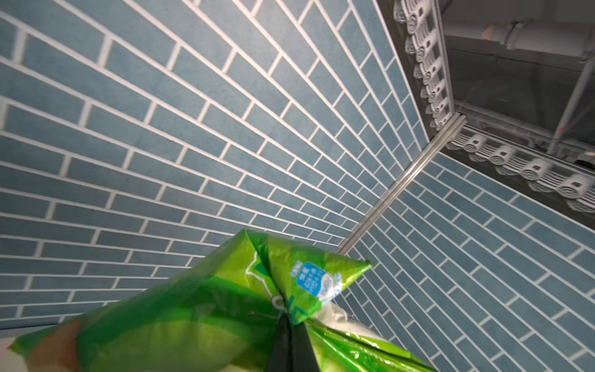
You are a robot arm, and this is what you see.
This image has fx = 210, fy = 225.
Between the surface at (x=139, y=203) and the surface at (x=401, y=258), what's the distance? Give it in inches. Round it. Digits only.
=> 30
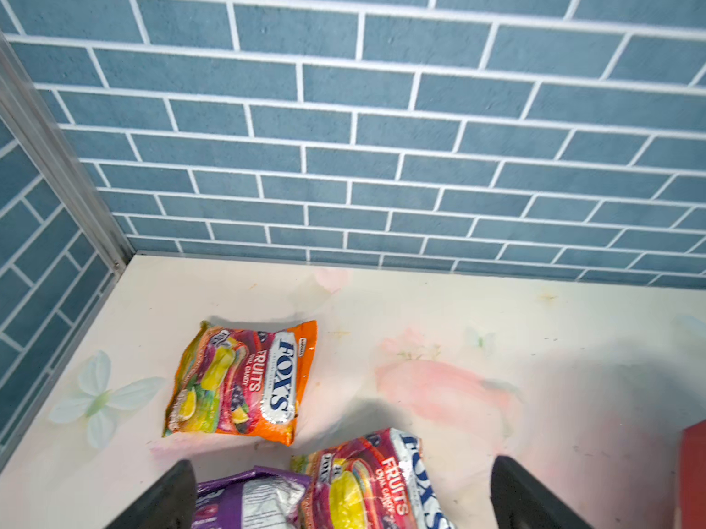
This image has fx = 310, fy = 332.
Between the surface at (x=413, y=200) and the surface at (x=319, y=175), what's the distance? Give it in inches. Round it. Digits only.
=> 5
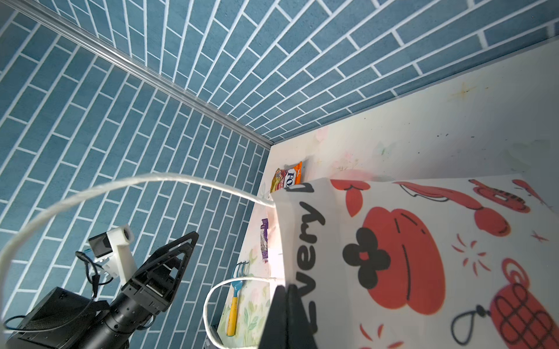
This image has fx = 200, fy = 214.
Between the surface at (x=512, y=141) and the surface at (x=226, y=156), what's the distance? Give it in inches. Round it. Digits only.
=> 31
